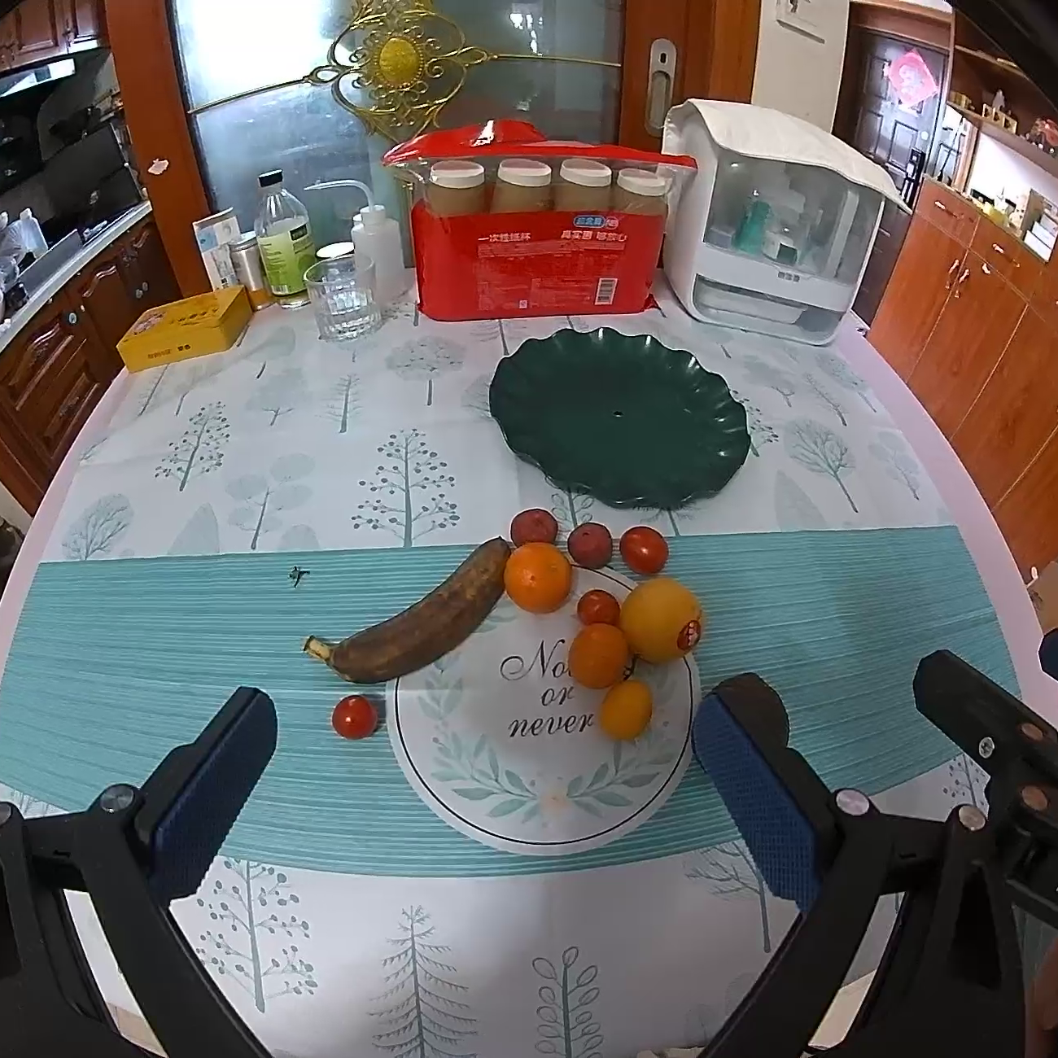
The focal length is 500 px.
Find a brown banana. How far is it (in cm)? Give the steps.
Position in the image: (419, 626)
Edges: (333, 670), (503, 578)
Apparent size = √((503 - 333)² + (670 - 578)²) = 193 px
Actual size ≈ 12.4 cm
Depth = focal length · actual size / apparent size = 500 · 12.4 / 193 = 32.1 cm
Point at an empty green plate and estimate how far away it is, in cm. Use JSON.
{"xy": [619, 415], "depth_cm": 44.0}
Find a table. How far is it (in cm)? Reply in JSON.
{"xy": [173, 454], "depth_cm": 43.9}
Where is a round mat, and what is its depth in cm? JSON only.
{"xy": [548, 782], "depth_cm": 27.4}
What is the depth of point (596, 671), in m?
0.285
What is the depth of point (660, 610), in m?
0.285
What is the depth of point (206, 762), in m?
0.078
